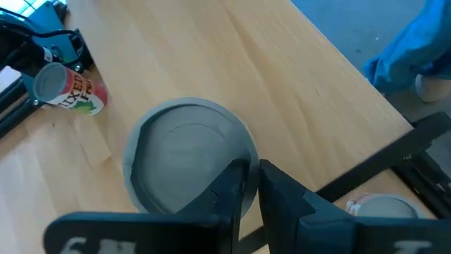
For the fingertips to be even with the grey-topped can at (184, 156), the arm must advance 1.1 cm.
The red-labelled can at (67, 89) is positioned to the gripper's left.
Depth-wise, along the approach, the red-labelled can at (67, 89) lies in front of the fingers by 25.1 cm.
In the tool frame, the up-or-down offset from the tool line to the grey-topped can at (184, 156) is 0.1 cm up.
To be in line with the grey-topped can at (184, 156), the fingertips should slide 3.2 cm left.
